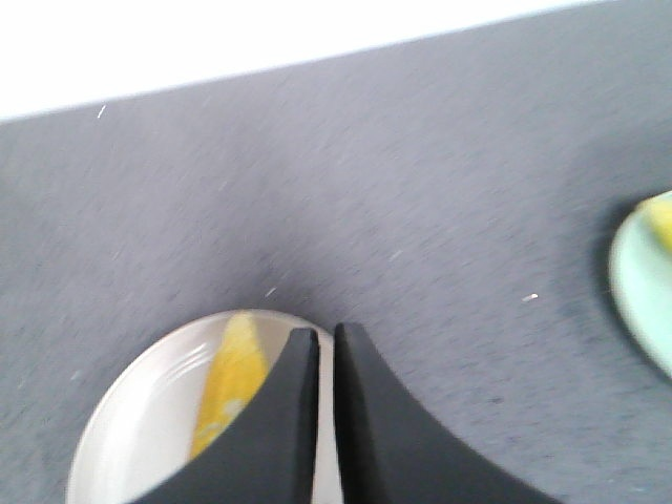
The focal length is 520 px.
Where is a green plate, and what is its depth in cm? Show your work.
Pixel: (641, 265)
Edge pixels: (640, 212), (640, 345)
Size in the image = 345 - 212 = 133 px
Real size: about 10.4 cm
Depth = focal length * real size / size in the image = 520 * 10.4 / 133 = 40.7 cm
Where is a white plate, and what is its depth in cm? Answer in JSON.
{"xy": [137, 438], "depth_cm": 33.5}
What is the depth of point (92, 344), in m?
0.384
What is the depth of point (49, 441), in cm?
34.6
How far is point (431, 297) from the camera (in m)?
0.392
